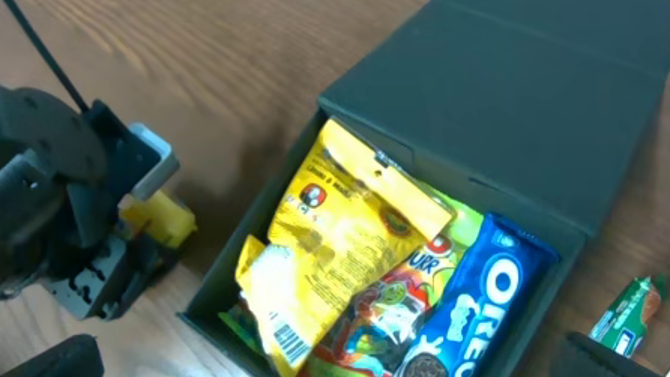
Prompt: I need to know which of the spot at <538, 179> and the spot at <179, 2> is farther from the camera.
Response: The spot at <179, 2> is further away.

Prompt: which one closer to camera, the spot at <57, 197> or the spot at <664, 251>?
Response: Looks like the spot at <57, 197>.

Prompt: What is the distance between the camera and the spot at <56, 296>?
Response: That's 32.0 centimetres.

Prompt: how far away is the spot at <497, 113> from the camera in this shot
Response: 34.7 centimetres or so.

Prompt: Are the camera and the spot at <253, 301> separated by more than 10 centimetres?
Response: Yes

